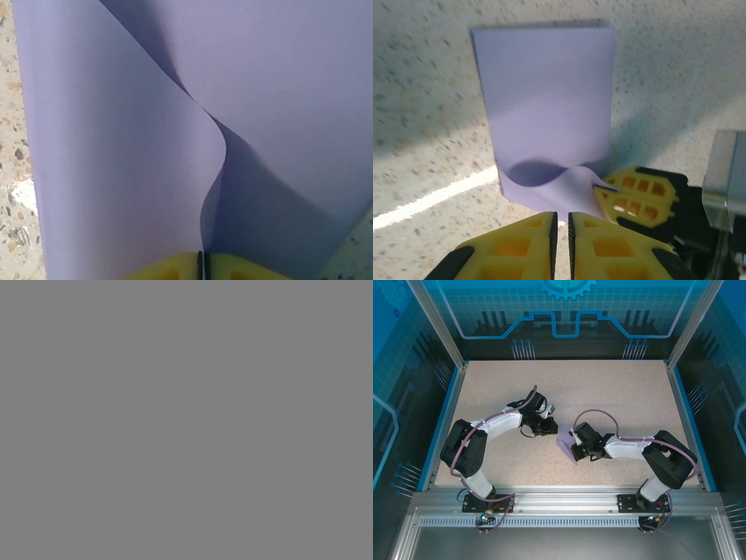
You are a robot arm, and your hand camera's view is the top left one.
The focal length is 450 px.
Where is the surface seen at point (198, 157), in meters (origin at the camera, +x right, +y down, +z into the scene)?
(0.003, 0.004, 0.096)

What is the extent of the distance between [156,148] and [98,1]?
36 millimetres

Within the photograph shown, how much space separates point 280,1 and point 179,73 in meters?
0.026

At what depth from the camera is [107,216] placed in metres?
0.101

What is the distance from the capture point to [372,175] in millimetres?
87

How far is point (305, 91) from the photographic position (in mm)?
89

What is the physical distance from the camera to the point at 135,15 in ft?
0.324

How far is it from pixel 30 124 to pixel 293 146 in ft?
0.203

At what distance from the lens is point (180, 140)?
9.6 centimetres

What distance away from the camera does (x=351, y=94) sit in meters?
0.087

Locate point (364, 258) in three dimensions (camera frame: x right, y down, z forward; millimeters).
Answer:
(35, 23, 88)

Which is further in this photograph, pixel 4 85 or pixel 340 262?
pixel 4 85

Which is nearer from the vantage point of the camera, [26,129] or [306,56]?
[306,56]

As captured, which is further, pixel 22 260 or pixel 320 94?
pixel 22 260

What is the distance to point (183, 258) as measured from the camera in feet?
0.288

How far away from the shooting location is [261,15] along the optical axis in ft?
0.299

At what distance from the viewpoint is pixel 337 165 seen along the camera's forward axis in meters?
0.088

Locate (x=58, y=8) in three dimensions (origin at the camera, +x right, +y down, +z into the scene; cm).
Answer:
(-3.0, -3.1, 10.2)

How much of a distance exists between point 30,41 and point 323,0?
68 millimetres
